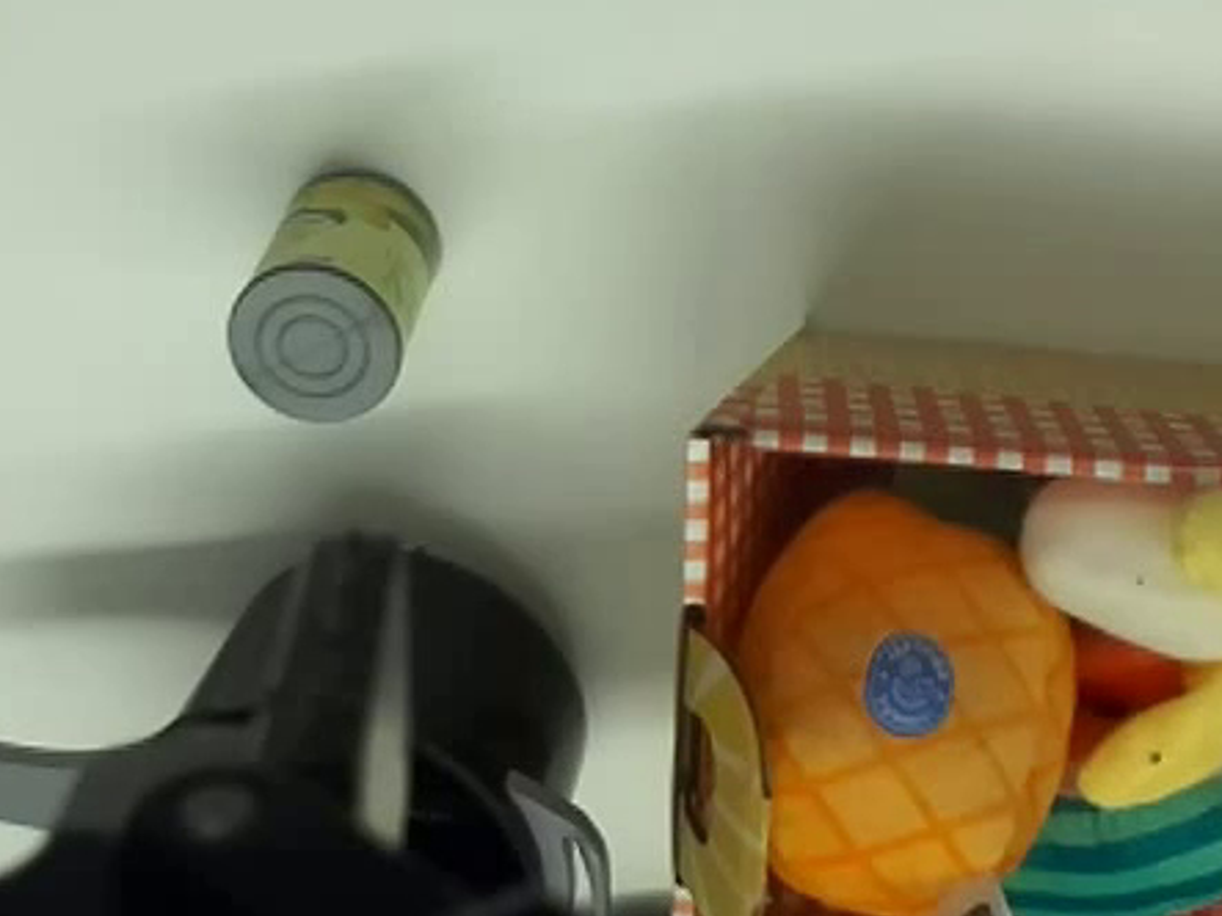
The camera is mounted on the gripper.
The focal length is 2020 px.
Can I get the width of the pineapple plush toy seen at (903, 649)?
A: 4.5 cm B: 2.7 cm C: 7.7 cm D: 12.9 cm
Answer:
C
